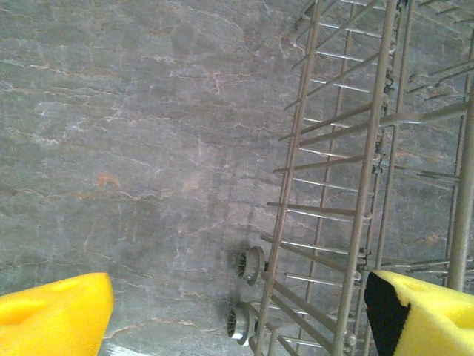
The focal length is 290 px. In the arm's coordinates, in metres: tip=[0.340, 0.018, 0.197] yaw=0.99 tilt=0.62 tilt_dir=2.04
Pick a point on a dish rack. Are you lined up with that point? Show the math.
Dish rack: at (336, 187)
Spot straight below the gripper: (172, 231)
Error right in the picture ≈ 0.179 m
Error up in the picture ≈ 0.041 m
Picture right, in the arm's axes = (cos(yaw), sin(yaw)) = (cos(0.99), sin(0.99)) = (0.549, 0.836)
Picture up, in the arm's axes = (-sin(yaw), cos(yaw)) = (-0.836, 0.549)
Move = error right × picture right + error up × picture up = 0.179 × (0.549, 0.836) + 0.041 × (-0.836, 0.549) = (0.064, 0.172) m
New position = tip + move = (0.340, 0.018) + (0.064, 0.172) = (0.404, 0.190) m
Length of the move = √(0.064² + 0.172²) = 0.184 m
Lined up (within 0.02 m)? 0.184 ≥ 0.02, so no
